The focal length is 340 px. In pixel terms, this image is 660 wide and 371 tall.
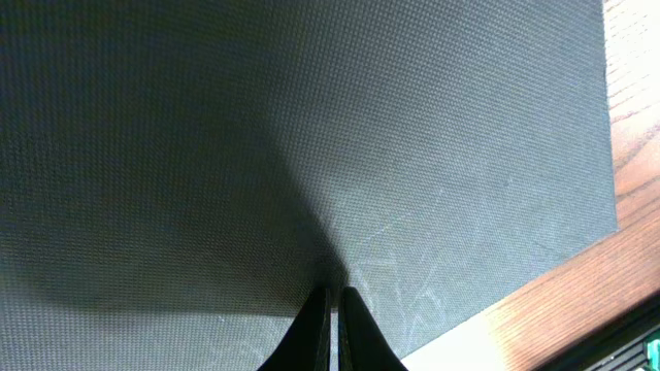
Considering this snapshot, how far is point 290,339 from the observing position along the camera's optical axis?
0.063 metres

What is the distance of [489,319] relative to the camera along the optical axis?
26.1 centimetres

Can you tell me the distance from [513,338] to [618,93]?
203 mm

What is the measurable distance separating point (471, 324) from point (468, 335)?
12mm

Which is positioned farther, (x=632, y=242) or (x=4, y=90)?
(x=632, y=242)

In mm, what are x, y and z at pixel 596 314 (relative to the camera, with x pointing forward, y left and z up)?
(300, -239, -117)

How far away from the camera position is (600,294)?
28.7 centimetres

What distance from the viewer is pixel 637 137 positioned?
220 millimetres

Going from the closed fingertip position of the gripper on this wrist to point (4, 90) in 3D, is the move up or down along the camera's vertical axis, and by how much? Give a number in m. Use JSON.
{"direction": "up", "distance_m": 0.051}

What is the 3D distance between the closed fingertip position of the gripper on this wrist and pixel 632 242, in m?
0.298

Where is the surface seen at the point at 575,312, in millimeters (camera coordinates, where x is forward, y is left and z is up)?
(290, -213, -111)

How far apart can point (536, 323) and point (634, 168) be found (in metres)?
0.142

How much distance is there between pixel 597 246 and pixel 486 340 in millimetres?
114

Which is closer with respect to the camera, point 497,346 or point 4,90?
point 4,90

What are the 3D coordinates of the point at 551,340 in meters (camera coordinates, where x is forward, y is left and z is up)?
(0.298, -0.196, -0.139)

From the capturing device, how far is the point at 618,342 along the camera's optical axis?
304 mm

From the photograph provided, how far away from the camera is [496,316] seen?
26.2 cm

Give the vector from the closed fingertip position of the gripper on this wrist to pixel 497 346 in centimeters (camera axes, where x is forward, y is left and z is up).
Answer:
(18.5, -14.0, -10.2)

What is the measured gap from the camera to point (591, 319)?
0.988ft

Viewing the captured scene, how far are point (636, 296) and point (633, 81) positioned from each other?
0.218 metres

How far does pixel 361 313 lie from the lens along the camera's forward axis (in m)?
0.075

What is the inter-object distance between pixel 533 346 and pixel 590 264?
0.090m

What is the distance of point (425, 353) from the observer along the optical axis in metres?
0.258
